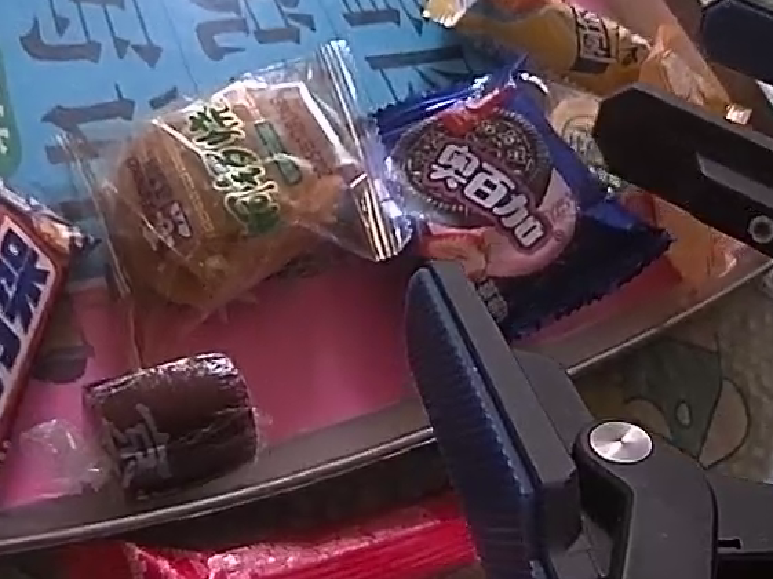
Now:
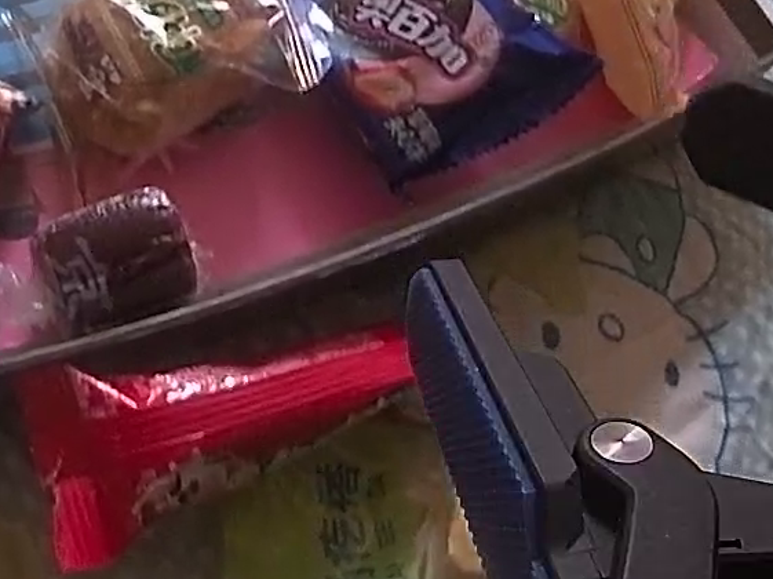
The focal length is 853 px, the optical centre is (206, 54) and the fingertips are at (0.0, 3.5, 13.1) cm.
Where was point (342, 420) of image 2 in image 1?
out of view
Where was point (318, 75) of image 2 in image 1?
[397, 246]
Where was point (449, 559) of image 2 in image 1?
out of view
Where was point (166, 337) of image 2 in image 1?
[227, 516]
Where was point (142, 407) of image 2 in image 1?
out of view
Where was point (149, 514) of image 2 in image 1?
out of view
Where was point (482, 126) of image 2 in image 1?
[548, 298]
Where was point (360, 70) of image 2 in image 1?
[434, 236]
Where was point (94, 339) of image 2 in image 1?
[153, 516]
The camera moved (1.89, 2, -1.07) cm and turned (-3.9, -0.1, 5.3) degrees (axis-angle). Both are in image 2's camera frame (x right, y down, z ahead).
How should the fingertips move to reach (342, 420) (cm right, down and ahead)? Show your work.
In image 1: out of view, so can't triangulate
Depth by eye ≈ 15.2 cm
Right of the camera ≈ 2.6 cm
Down from the camera ≈ 7.0 cm
Offset = (right, down, depth) - fingertips = (2.6, 7.0, 15.2) - (0.0, 3.5, 13.1) = (2.6, 3.5, 2.1) cm
If I closed now, would that point be between the fingertips? no
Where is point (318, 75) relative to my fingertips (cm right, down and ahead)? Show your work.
In image 1: (397, 246)
Lens distortion: small
Without the rotation = (397, 246) rotated by (3.9, 0.1, -5.3) degrees = (410, 168)
Disparity in y = 168 - 75 = 93 px
Pixels from centre = 168 - 54 = 114 px
Depth = (focal length * move down - pixels from centre * move ahead) / disparity = (853 * 2 - 114 * (-1.07)) / 93 = (1706 - (-121.98)) / 93 = 1827.98 / 93 = 19.7 cm
Right of the camera = (x - centre x) * depth / focal length = (318 - 206) * 19.7 / 853 = 2.6 cm
Down from the camera = (y - centre y) * depth / focal length = (75 - 54) * 19.7 / 853 = 0.5 cm
Offset = (right, down, depth) - fingertips = (2.6, 0.5, 19.7) - (0.0, 3.5, 13.1) = (2.6, -3.0, 6.6) cm
If I closed now, would that point be between the fingertips? no
